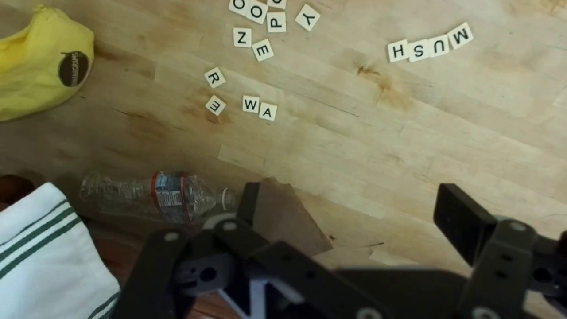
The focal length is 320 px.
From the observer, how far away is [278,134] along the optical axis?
1.288ft

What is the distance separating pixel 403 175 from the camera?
40.0 cm

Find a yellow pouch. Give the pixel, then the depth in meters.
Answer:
(26, 66), 0.320 meters

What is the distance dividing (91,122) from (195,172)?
14.5 centimetres

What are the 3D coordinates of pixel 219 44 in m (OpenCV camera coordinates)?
(-0.071, -0.124, 0.348)

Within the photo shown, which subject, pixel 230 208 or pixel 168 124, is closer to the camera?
pixel 168 124

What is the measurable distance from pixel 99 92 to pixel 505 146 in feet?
1.569

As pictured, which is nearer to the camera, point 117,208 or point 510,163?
point 510,163

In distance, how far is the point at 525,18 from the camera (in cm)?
30.4

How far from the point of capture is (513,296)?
7.5cm

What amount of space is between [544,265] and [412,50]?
0.262 meters

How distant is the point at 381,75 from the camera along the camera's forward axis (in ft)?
1.129

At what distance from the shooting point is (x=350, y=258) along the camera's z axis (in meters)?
0.479

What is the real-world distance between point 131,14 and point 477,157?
0.415 m

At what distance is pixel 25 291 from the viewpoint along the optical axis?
0.285m

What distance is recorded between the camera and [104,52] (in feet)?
1.207

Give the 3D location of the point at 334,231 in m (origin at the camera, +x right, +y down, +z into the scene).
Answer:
(0.069, 0.100, 0.457)

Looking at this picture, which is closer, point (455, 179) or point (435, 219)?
point (435, 219)
